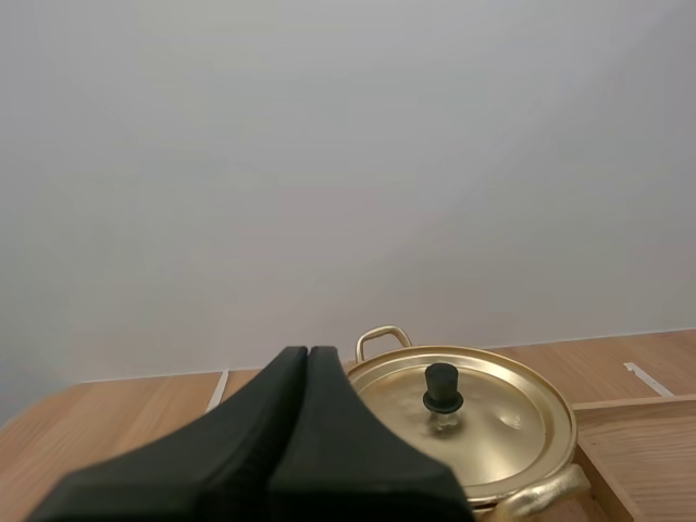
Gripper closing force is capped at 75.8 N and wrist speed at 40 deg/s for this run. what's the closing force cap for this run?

The gripper closing force is capped at 75.8 N.

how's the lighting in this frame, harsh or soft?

The lighting is soft and fairly dim, with no harsh glare.

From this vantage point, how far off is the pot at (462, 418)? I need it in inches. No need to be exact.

roughly 11in

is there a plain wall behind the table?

Yes, a plain pale wall fills the background.

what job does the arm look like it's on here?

Probably handling a lidded pot

